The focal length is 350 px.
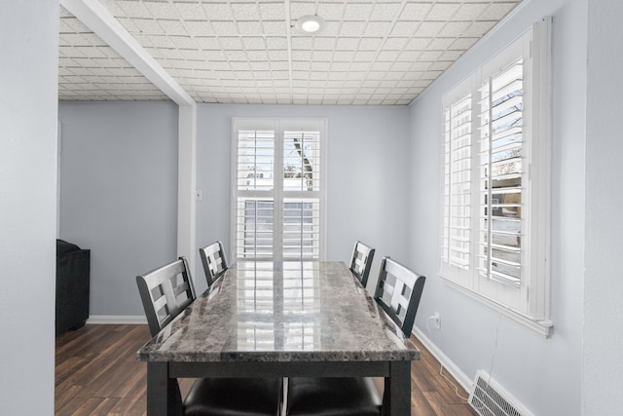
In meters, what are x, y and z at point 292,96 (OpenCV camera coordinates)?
(-0.18, -1.07, 3.42)

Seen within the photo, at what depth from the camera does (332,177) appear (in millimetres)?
3699

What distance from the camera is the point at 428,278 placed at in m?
3.14

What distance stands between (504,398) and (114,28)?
299 centimetres

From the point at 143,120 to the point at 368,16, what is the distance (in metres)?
2.67

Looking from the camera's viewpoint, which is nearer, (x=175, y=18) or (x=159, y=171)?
(x=175, y=18)

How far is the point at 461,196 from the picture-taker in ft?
8.32

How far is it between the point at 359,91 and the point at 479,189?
153cm

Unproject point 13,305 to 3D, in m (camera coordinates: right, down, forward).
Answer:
(-1.07, 0.35, 1.27)

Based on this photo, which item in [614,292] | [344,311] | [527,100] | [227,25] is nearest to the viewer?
[614,292]

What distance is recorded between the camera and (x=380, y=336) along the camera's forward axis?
1.11 m

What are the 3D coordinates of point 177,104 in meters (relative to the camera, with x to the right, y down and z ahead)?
(-1.37, -1.06, 3.63)

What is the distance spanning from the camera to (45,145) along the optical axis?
1.44 metres

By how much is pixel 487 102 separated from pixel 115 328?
3.75 metres

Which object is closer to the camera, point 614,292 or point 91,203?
point 614,292

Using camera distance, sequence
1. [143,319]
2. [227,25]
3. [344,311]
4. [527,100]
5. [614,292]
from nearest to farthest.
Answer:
[614,292] < [344,311] < [527,100] < [227,25] < [143,319]

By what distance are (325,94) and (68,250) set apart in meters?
2.86

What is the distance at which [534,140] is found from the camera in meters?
1.67

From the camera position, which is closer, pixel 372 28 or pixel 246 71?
pixel 372 28

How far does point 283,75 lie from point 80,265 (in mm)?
2691

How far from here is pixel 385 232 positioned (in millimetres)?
3705

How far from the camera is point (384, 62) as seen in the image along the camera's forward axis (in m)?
2.61

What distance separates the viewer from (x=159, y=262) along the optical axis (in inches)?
143
